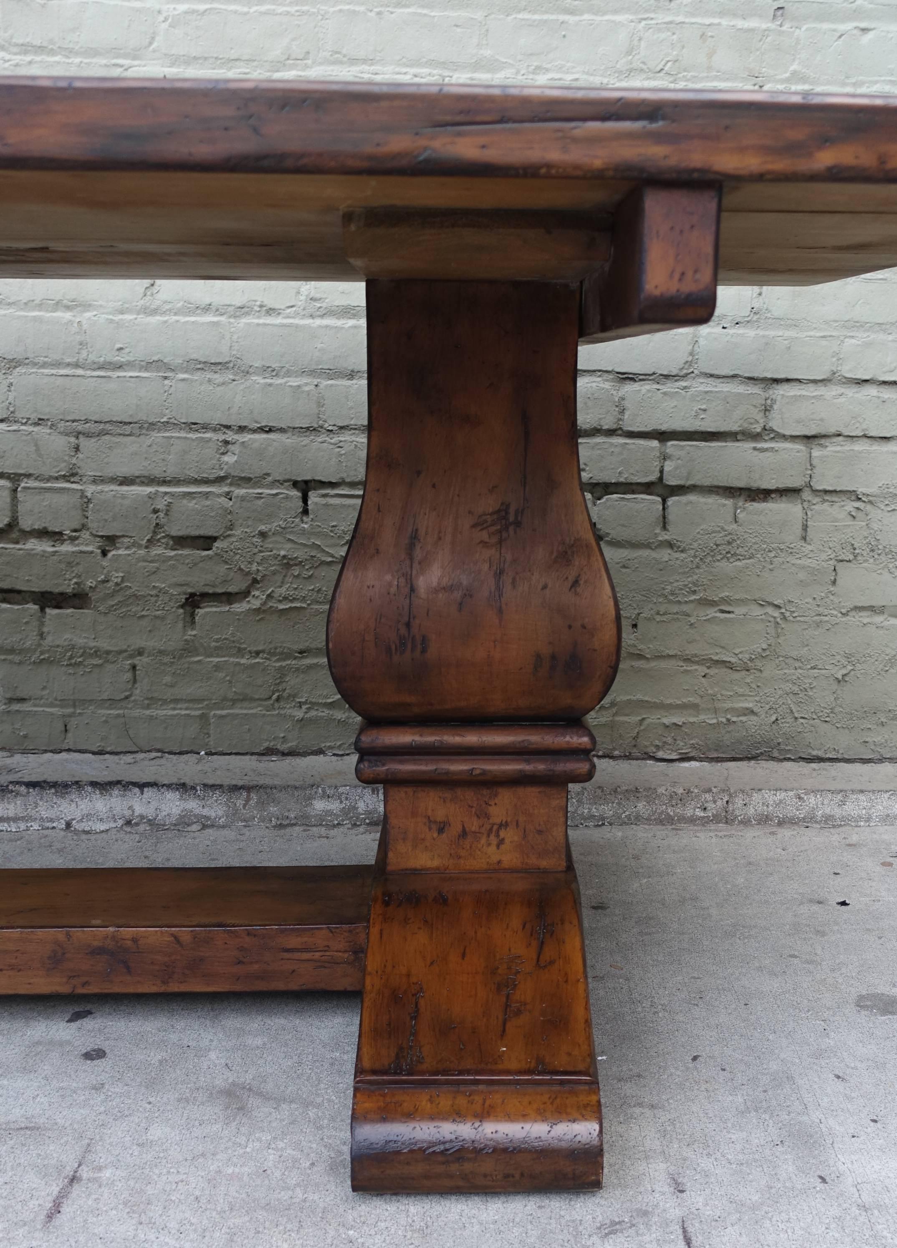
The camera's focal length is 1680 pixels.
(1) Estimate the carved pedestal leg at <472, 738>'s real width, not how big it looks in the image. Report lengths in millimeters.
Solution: 181 millimeters
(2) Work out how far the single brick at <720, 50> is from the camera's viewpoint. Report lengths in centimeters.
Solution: 207.1 centimeters
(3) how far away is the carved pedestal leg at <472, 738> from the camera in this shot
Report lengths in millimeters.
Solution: 1337 millimeters
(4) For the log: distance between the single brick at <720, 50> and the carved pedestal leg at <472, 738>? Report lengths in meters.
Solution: 1.127 meters
